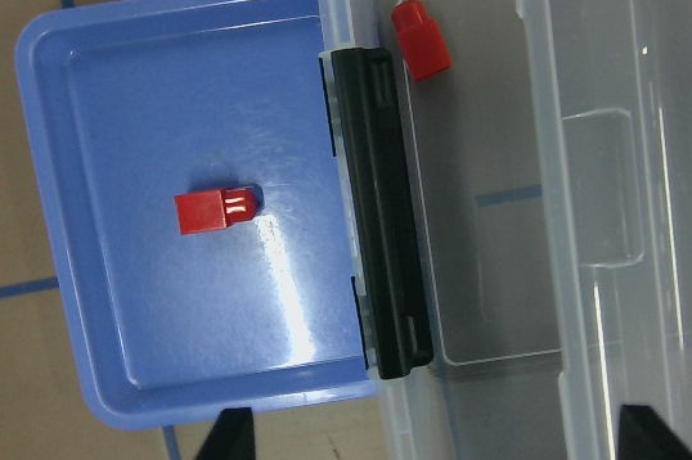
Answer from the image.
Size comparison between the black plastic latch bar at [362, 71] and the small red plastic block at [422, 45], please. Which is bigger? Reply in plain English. Of the black plastic latch bar at [362, 71] and the small red plastic block at [422, 45], the object with the longer maximum extent is the black plastic latch bar.
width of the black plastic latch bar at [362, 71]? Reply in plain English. The black plastic latch bar at [362, 71] has a width of 0.031 m.
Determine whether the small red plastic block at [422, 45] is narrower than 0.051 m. yes
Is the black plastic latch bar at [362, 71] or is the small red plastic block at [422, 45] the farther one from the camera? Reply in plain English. Ranking the black plastic latch bar at [362, 71] and the small red plastic block at [422, 45] by depth, the farther comes out as the small red plastic block.
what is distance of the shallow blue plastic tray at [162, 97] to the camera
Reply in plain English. The distance between the lens and the shallow blue plastic tray at [162, 97] is 0.479 m.
